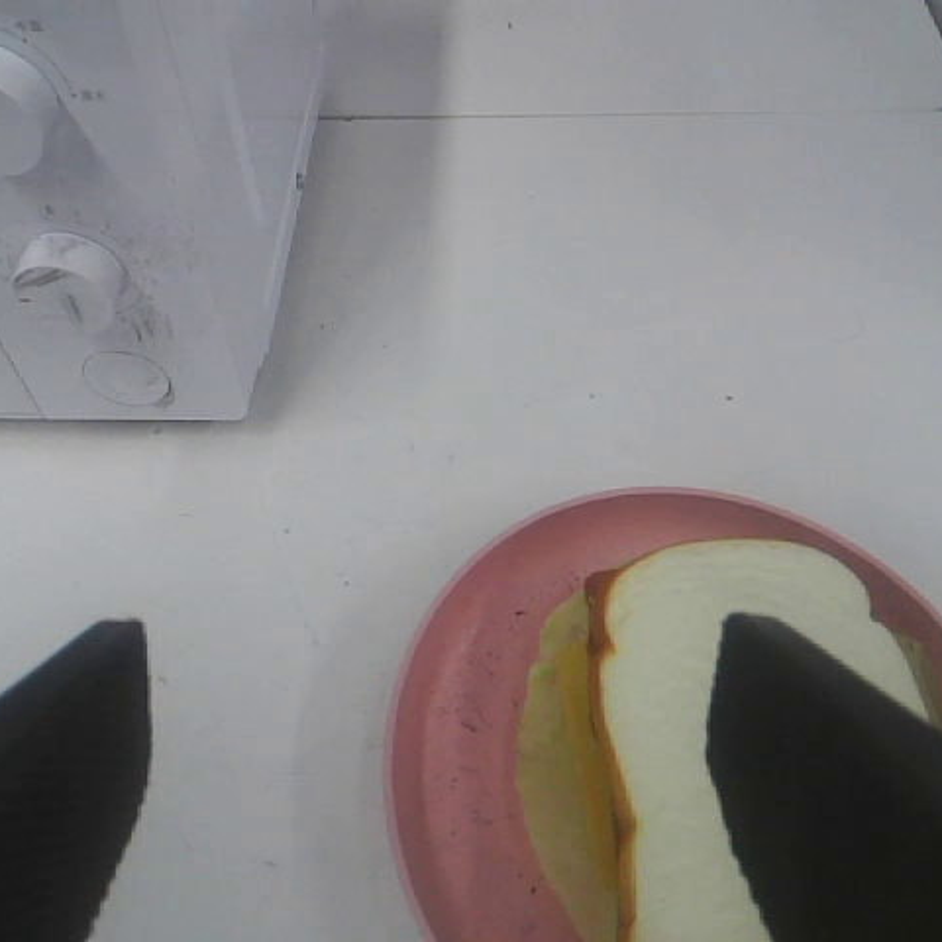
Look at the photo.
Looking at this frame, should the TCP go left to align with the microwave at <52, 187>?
yes
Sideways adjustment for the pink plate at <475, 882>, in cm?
right by 1.8
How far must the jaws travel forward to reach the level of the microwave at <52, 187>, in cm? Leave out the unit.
24.4
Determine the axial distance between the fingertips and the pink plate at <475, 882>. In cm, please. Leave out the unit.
14.9
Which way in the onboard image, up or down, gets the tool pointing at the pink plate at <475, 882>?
down
